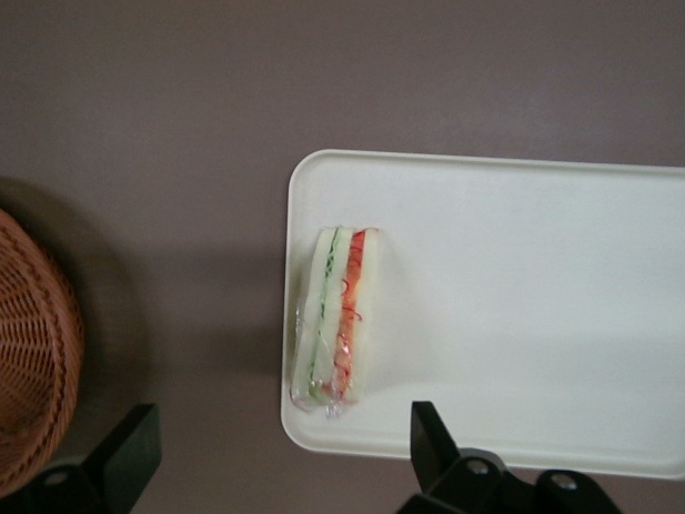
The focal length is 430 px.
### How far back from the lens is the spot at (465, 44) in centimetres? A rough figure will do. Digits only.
35

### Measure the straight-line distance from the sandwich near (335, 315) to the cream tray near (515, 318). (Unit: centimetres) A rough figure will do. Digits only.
16

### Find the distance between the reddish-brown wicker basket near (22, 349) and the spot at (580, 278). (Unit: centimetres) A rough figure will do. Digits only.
50

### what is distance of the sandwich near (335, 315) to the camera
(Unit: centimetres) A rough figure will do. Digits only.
32

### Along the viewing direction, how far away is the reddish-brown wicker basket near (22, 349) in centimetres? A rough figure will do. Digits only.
39

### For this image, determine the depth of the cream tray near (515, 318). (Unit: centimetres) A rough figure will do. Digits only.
37

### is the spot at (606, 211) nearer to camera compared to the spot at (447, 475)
Nope

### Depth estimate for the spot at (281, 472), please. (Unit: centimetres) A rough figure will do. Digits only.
41

